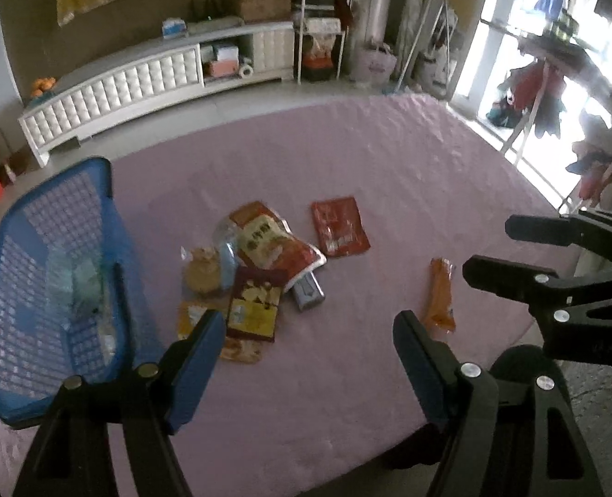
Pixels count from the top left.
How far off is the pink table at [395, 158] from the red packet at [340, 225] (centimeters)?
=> Roughly 18.9 centimeters in a straight line.
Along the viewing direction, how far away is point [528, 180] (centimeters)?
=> About 45.8 centimeters.
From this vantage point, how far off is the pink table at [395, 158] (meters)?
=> The pink table at [395, 158] sits about 0.442 meters away.
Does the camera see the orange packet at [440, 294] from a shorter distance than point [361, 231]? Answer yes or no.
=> Yes.
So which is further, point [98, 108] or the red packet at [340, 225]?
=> Point [98, 108] is farther.
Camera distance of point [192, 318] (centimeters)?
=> Roughly 26.7 centimeters from the viewpoint.
